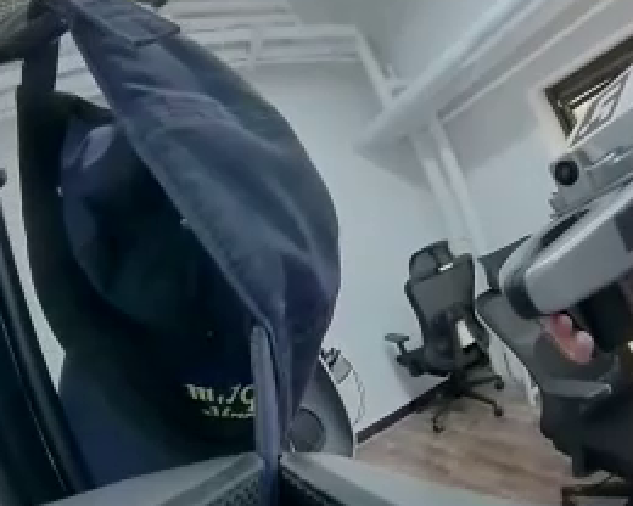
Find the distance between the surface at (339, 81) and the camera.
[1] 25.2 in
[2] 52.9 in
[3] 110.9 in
3
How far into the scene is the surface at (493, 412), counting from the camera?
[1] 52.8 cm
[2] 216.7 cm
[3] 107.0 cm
2
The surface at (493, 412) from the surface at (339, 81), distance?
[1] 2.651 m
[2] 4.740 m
1
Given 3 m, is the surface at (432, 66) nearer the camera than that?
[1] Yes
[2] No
1
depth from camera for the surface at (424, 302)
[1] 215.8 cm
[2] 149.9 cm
1
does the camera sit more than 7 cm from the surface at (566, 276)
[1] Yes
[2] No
1
